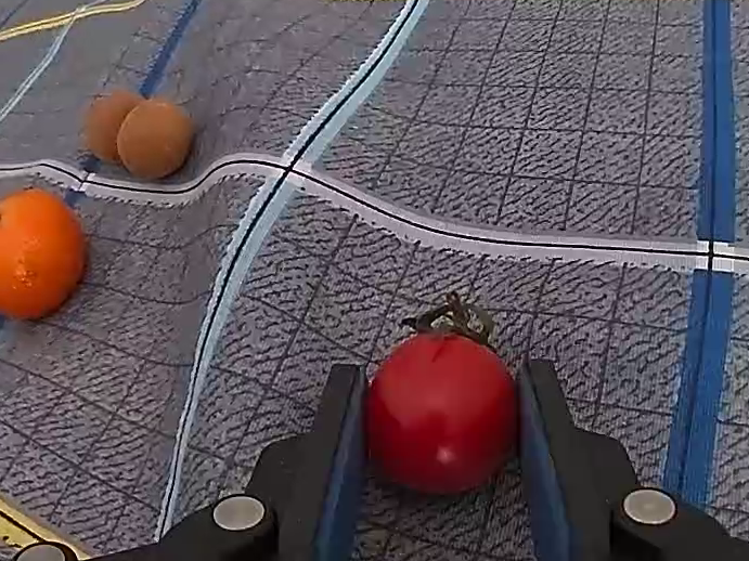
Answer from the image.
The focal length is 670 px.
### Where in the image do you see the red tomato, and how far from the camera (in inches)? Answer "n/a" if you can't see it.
440,428, 4.2 inches

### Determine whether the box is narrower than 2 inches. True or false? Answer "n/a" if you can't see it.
n/a

